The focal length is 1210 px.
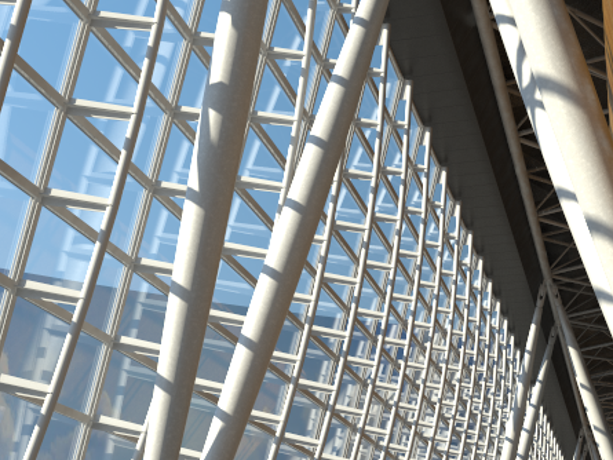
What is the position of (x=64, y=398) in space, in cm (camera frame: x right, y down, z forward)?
(-312, 217, 1549)

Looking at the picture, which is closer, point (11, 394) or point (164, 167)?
point (11, 394)

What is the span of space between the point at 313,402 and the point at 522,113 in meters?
14.5

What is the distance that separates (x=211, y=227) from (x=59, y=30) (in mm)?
2824

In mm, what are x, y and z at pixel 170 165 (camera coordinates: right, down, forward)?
(-1945, -891, 17589)

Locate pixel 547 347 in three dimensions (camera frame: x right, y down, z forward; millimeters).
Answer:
(10149, 4959, 50951)

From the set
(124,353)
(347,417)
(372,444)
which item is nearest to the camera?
(124,353)

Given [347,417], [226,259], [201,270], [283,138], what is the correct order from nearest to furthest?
[201,270], [226,259], [283,138], [347,417]

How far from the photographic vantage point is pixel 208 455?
16.4 metres

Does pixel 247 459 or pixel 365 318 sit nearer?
pixel 247 459

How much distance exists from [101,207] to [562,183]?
671cm

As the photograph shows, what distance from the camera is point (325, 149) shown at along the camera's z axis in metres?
18.5

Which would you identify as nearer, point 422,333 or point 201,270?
point 201,270

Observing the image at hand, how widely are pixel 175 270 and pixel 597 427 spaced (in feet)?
107

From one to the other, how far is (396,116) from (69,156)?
14.8m

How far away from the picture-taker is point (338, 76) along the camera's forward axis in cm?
1910

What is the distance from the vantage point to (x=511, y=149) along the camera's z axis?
33.8 m

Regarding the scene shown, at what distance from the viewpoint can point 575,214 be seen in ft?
55.2

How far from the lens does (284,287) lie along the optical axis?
57.3ft

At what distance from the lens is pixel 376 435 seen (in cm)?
3155

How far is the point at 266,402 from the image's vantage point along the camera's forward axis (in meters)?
23.0

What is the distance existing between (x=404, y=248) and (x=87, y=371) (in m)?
16.5

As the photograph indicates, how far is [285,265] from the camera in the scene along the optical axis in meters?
17.6
